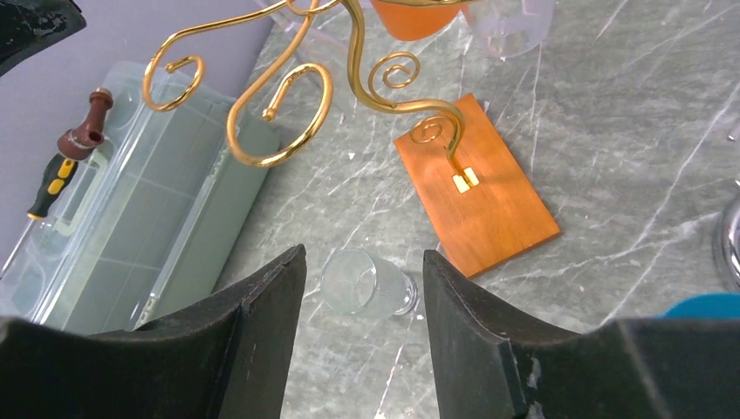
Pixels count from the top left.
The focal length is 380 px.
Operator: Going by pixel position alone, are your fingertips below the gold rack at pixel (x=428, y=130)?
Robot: Yes
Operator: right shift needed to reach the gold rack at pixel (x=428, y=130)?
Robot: Yes
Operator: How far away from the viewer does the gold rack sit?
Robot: 50 centimetres
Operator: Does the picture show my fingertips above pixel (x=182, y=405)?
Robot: Yes
